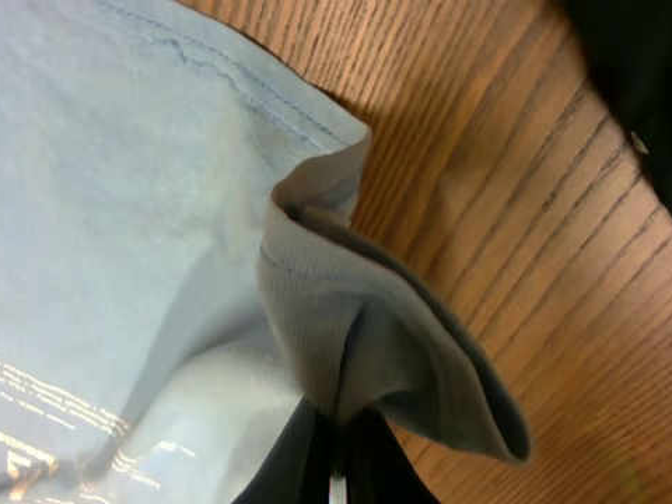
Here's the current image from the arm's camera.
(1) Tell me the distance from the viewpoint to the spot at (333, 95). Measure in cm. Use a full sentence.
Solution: From the lens, the spot at (333, 95) is about 15.0 cm away.
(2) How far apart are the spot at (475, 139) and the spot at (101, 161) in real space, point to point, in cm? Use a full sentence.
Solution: The spot at (101, 161) lies at a distance from the spot at (475, 139) of about 14.8 cm.
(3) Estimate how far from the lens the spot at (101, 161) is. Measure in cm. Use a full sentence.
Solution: The camera is separated from the spot at (101, 161) by 18.7 cm.
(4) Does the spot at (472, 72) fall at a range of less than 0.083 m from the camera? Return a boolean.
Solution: false
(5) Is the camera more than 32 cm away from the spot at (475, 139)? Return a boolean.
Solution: false
